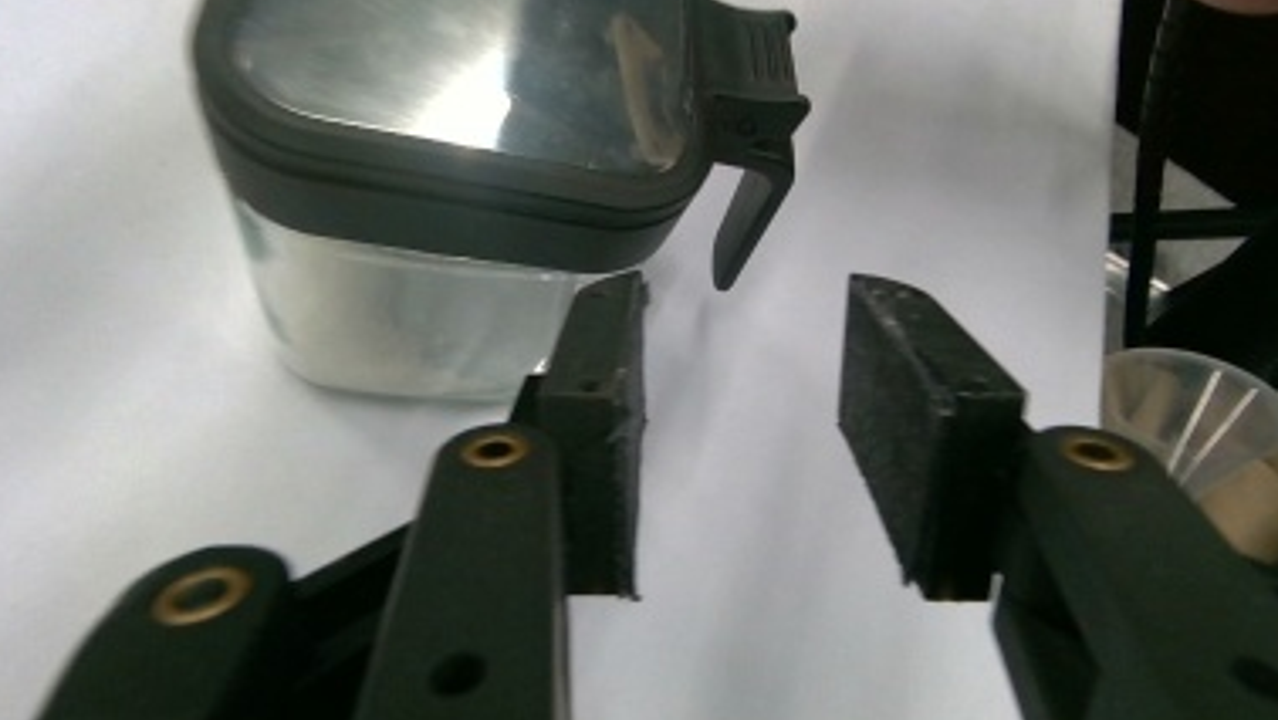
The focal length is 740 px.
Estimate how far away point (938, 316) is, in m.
0.095
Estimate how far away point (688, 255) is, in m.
0.215
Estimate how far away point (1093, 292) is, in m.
0.269
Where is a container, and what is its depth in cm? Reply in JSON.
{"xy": [447, 123], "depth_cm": 10.3}
